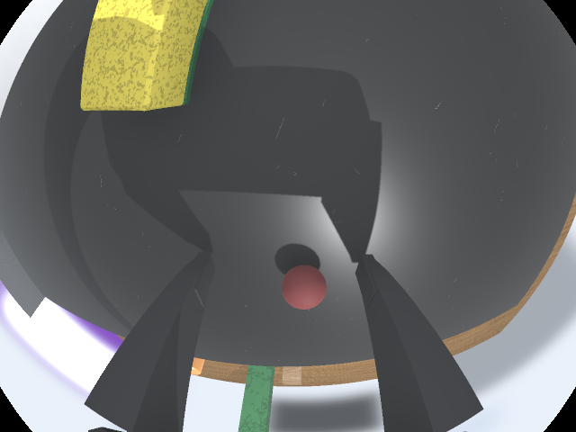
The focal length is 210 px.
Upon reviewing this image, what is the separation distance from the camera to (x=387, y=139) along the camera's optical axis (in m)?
0.11

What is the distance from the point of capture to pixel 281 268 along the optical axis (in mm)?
162

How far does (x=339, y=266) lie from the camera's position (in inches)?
6.22

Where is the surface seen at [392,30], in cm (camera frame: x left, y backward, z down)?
(-5.8, -7.2, -10.3)

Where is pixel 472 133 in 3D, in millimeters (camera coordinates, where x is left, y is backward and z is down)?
(-127, -95, -57)

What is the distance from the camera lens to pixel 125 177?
0.13 metres

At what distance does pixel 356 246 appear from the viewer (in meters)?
0.15

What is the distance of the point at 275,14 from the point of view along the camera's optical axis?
2.90 inches

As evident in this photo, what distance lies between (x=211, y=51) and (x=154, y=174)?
90 mm

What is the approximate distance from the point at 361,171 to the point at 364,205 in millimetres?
24

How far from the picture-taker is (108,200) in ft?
0.45

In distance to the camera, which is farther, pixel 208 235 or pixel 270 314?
pixel 270 314

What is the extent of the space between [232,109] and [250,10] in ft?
0.20

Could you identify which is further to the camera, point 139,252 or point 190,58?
point 139,252

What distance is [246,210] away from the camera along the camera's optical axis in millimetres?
136

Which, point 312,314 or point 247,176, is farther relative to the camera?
point 312,314

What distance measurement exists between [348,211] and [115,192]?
18.6cm
